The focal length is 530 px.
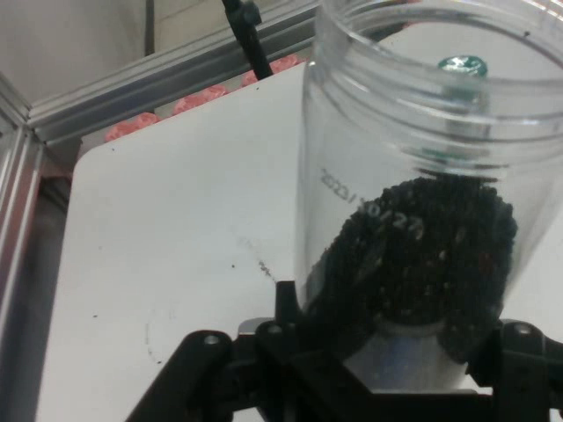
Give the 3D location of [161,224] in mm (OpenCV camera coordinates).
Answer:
(-123, 14, 546)

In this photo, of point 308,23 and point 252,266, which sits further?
point 308,23

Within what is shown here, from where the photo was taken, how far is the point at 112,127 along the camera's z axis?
89.8 centimetres

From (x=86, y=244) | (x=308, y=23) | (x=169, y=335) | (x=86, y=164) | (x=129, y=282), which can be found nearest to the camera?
(x=169, y=335)

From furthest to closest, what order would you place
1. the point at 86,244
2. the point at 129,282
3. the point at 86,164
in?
the point at 86,164, the point at 86,244, the point at 129,282

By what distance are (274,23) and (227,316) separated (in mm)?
526

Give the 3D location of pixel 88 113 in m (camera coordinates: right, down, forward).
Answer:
(-0.313, -0.158, 0.867)

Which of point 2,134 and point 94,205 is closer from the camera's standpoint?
point 94,205

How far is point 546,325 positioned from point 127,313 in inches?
13.41

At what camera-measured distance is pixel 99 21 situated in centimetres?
156.9

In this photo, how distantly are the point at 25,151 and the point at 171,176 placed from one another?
381 mm

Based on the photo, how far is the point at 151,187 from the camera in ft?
1.933

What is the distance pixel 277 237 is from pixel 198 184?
0.428ft

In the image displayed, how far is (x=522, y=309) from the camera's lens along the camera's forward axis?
0.367 meters

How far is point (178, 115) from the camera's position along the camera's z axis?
66.0 centimetres

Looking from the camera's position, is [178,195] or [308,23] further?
[308,23]

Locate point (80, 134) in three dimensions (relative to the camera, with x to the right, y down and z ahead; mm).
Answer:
(-335, -128, 892)

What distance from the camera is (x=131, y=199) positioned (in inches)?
23.14

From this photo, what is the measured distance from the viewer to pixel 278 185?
52.4cm

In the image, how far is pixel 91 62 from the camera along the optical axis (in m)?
1.398

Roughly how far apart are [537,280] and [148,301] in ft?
1.057

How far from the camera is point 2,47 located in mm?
1011

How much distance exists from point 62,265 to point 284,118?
11.10 inches
